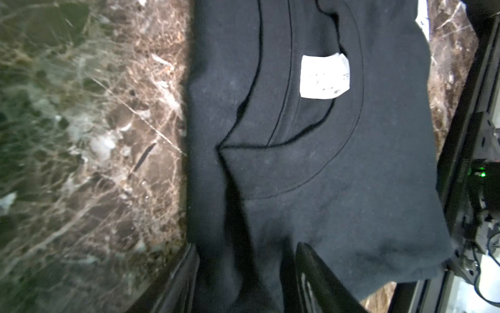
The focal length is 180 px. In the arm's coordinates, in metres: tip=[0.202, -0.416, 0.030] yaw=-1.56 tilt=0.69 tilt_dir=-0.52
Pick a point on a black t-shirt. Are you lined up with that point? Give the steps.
Black t-shirt: at (325, 168)
Where the gripper would land if lowered straight down: (246, 251)
Offset right in the picture ≈ 0.049 m
Offset up in the picture ≈ 0.041 m
Picture right, in the arm's axes = (cos(yaw), sin(yaw)) = (cos(-1.56), sin(-1.56)) = (0.011, -1.000)
Picture up, in the arm's axes = (-sin(yaw), cos(yaw)) = (1.000, 0.011)
Move = offset right * picture right + offset up * picture up = 0.049 * (0.011, -1.000) + 0.041 * (1.000, 0.011) = (0.042, -0.049) m
Target = tip + move = (0.202, -0.416) + (0.042, -0.049) = (0.244, -0.465) m
Length of the move = sqrt(0.042^2 + (-0.049)^2) = 0.065 m
Lined up (within 0.02 m)? 0.065 >= 0.02, so no
